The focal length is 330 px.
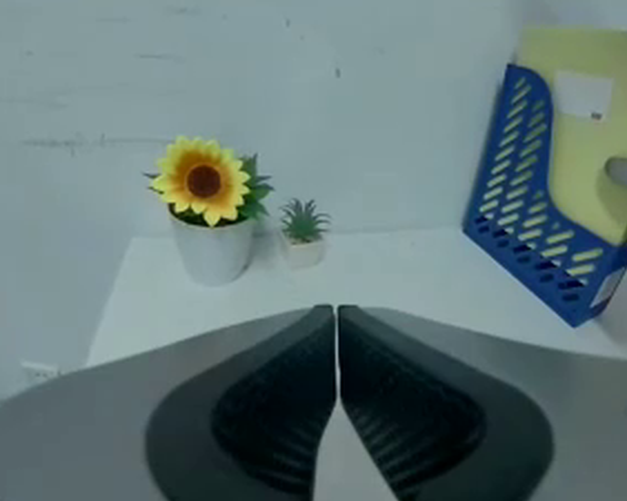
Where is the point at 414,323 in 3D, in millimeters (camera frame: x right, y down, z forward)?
(30, 23, 102)

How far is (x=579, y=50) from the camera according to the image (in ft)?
1.023

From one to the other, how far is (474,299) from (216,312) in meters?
0.331

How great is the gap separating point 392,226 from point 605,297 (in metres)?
0.346

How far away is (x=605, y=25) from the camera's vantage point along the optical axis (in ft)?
1.414

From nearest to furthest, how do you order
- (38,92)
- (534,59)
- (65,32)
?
(65,32) < (38,92) < (534,59)

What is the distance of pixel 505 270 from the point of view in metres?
0.498

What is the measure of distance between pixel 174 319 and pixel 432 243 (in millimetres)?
403

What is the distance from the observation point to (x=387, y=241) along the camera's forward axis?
543 millimetres

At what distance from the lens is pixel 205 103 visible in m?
0.395

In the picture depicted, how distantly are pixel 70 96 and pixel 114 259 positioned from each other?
0.252 metres

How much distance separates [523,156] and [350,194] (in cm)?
27.7

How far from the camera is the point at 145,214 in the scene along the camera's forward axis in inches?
18.33

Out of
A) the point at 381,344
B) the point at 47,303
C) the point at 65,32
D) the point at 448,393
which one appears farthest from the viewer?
the point at 47,303

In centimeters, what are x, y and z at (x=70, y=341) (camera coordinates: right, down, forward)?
(-45.1, 19.5, 57.9)

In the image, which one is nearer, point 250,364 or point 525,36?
point 250,364

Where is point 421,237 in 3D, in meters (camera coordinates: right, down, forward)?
(0.183, -0.018, 0.563)

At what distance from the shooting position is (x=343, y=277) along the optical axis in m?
0.464

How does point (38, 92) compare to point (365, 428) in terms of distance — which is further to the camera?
point (38, 92)

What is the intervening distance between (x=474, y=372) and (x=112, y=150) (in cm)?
47.7

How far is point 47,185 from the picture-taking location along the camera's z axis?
411 mm

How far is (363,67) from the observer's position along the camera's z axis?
0.406 meters

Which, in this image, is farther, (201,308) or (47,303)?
(47,303)
